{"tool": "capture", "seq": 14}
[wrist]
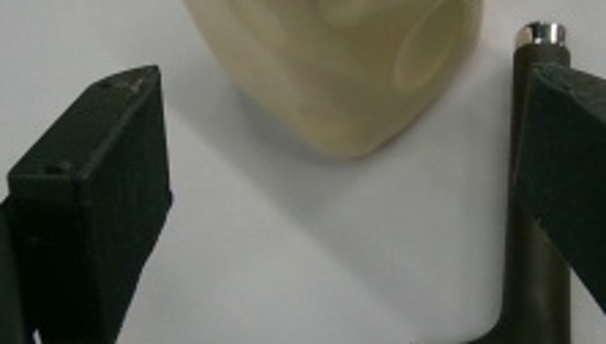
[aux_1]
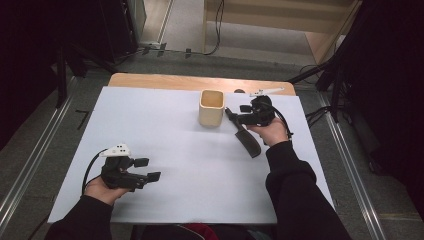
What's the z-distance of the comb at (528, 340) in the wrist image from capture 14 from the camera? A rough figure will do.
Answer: 17 centimeters.
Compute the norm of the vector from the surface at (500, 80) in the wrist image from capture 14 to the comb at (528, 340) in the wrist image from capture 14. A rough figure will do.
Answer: 10 centimeters.
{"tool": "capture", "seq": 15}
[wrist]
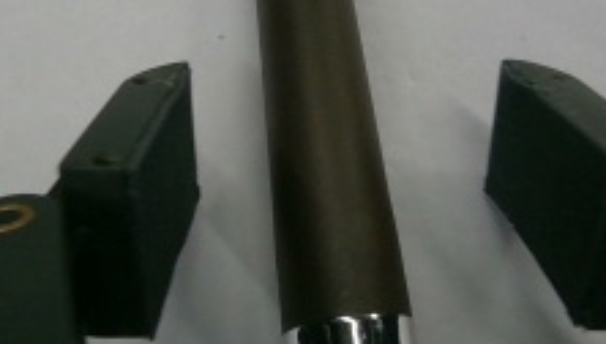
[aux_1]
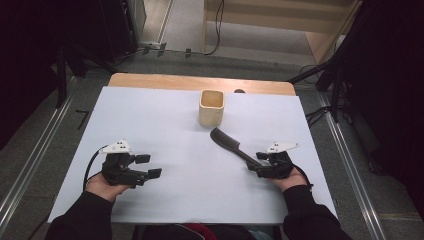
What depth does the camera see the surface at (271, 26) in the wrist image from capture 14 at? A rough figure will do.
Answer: 15 centimeters.
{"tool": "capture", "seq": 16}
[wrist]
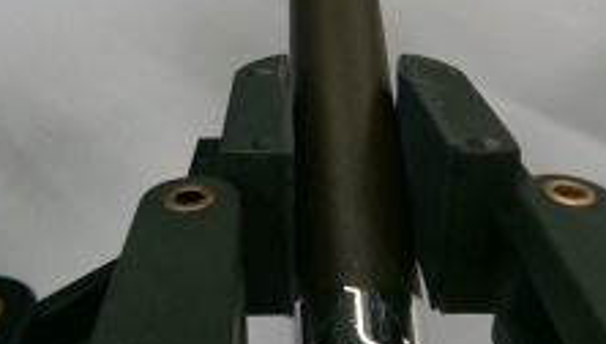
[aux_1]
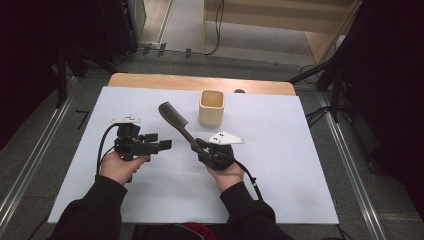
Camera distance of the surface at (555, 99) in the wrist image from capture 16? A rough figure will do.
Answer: 21 centimeters.
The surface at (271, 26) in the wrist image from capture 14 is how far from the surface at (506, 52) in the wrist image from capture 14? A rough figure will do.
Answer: 12 centimeters.
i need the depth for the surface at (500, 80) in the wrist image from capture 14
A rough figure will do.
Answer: 22 centimeters.
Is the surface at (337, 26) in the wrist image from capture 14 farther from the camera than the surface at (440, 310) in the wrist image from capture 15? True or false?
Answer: True.
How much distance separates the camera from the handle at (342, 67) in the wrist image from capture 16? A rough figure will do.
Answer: 9 centimeters.
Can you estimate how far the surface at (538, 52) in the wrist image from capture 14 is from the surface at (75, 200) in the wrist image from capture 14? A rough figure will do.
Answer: 17 centimeters.
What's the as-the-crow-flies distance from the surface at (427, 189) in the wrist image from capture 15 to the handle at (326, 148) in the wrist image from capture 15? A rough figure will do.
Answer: 3 centimeters.
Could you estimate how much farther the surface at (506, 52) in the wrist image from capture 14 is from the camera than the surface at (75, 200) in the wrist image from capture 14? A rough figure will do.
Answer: 15 centimeters.
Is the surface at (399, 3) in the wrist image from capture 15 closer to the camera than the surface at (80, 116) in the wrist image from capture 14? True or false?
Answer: False.
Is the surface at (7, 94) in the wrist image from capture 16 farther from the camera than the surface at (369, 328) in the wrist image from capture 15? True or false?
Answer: True.
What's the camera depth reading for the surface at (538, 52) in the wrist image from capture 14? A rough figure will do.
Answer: 20 centimeters.
